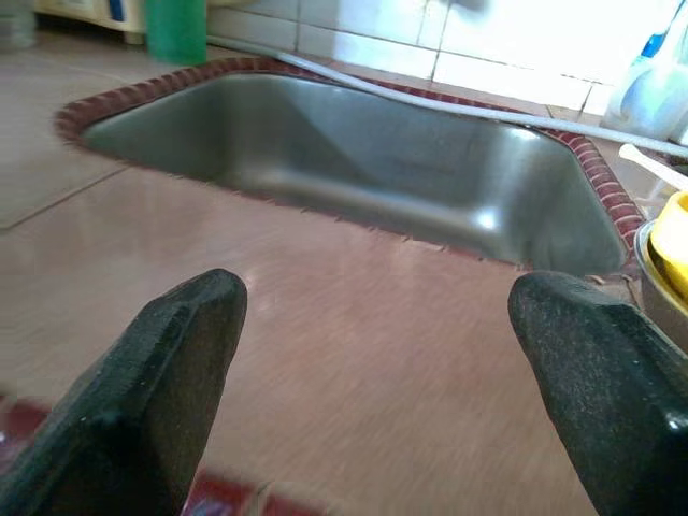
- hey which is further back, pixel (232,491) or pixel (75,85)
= pixel (75,85)
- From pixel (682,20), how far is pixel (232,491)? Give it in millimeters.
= 515
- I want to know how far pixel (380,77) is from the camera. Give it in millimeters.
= 535
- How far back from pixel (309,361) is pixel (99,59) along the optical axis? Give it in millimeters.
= 283
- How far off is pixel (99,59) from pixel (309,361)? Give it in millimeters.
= 439
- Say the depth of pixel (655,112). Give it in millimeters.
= 428
